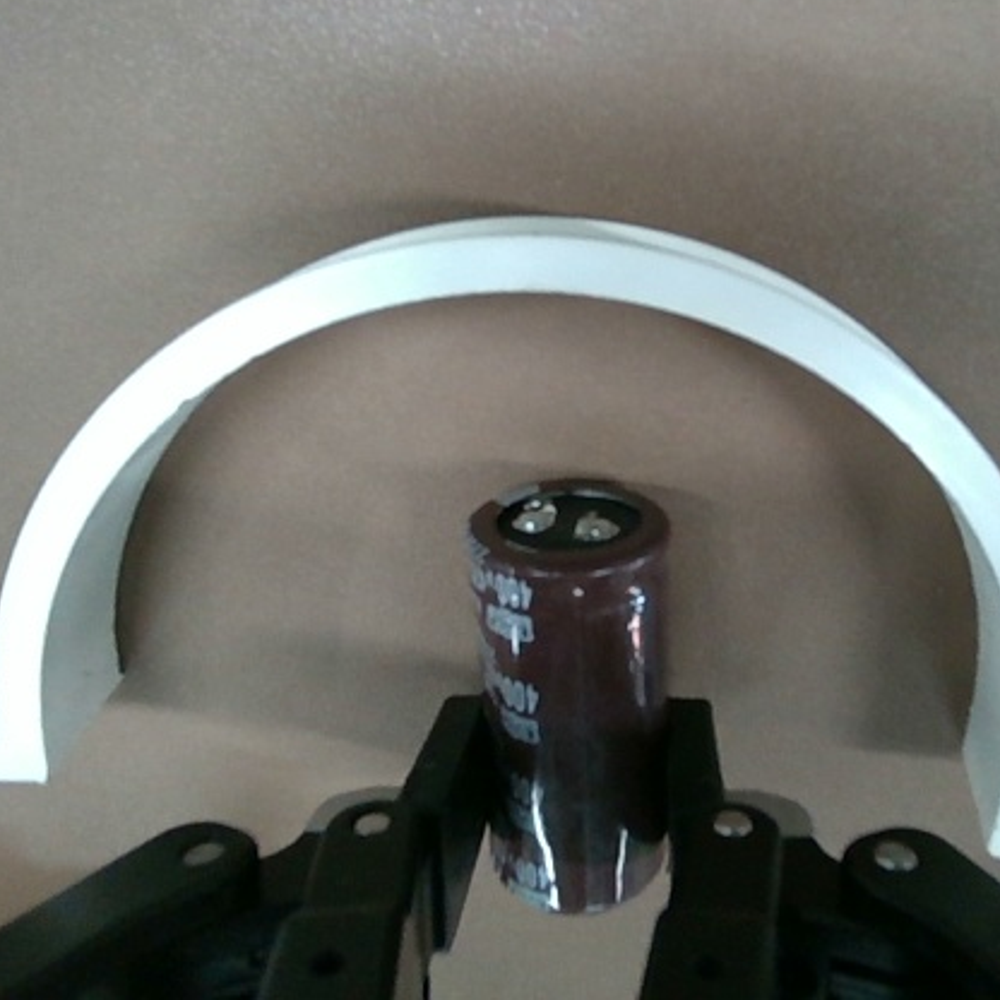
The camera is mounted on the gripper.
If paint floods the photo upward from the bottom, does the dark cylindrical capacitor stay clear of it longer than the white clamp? yes
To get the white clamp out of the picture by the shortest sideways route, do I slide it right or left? left
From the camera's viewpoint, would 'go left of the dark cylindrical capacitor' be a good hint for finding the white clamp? yes
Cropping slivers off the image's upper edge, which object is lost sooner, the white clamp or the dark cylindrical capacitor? the dark cylindrical capacitor
